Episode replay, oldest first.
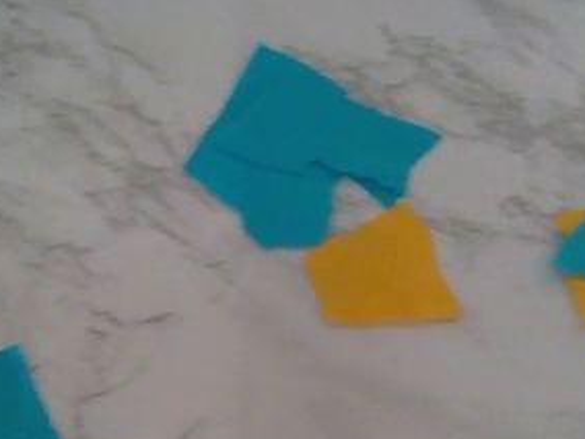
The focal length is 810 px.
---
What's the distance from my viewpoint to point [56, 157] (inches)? ~12.4 inches.
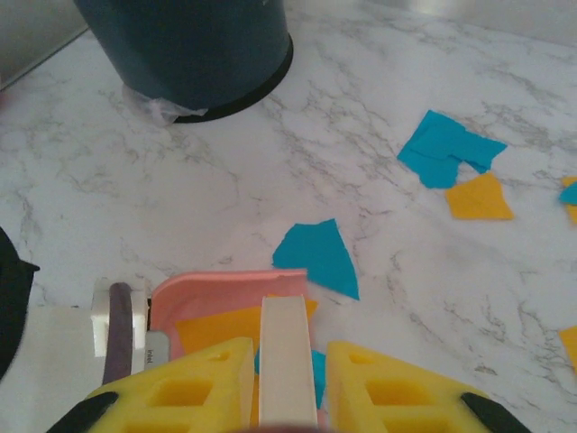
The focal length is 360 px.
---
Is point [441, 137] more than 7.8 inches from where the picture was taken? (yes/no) Yes.
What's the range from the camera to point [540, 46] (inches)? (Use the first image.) ~15.5 inches.
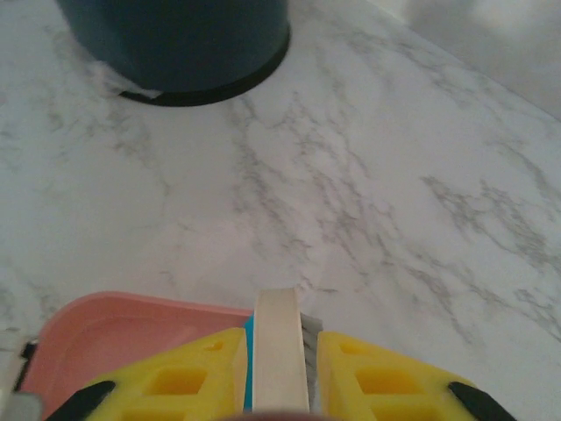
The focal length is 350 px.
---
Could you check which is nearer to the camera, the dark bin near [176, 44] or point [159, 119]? The dark bin near [176, 44].
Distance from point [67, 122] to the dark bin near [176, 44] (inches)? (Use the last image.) ~5.2 inches.
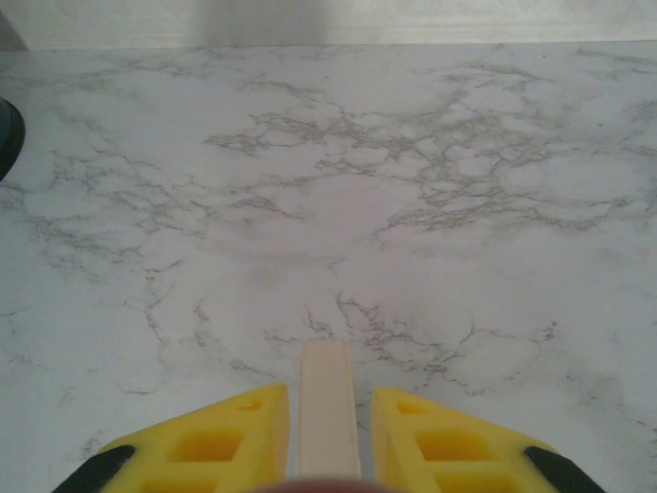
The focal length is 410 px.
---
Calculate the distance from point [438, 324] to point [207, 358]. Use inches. ~6.1 inches.
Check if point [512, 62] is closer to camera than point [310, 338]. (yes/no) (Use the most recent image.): No.
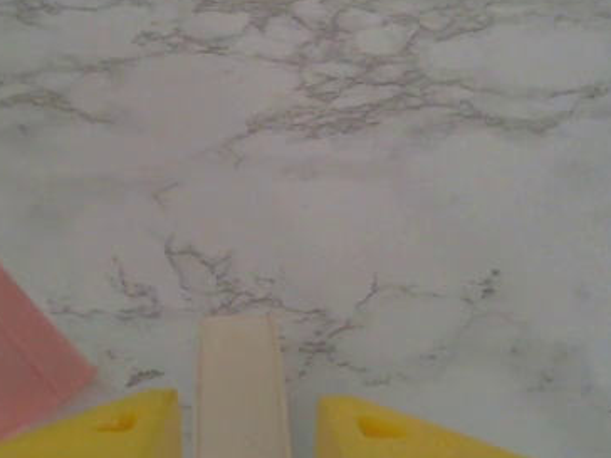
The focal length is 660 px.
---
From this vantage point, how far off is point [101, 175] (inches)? ~12.3 inches.
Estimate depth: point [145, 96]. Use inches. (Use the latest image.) ~13.3 inches.
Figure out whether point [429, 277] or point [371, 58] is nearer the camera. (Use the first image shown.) Point [429, 277].
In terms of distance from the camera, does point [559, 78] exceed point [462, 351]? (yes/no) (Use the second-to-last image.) Yes.
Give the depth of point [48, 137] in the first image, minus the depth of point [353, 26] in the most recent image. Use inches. -2.2 inches.
